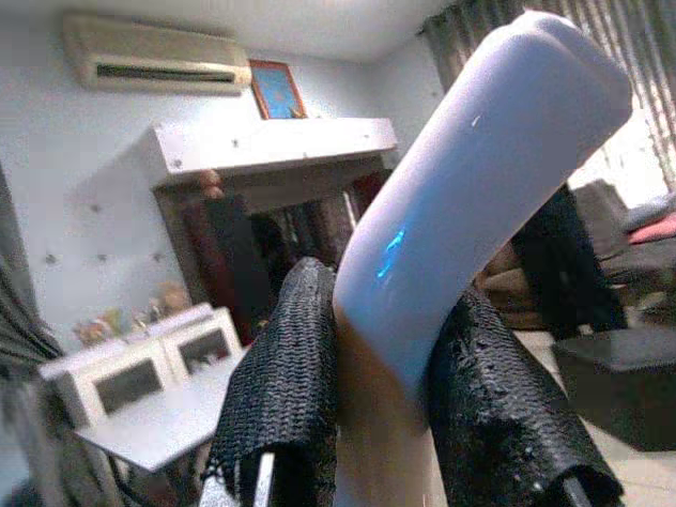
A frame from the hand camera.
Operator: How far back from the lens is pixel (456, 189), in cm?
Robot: 6.8 centimetres.
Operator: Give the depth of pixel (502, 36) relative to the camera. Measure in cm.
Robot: 6.7 centimetres.
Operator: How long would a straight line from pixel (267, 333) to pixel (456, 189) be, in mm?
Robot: 38 millimetres.
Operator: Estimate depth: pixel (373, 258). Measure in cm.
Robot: 7.3 centimetres.
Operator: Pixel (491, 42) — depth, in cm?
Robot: 6.9 centimetres.
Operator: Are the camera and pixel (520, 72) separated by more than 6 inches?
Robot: No.
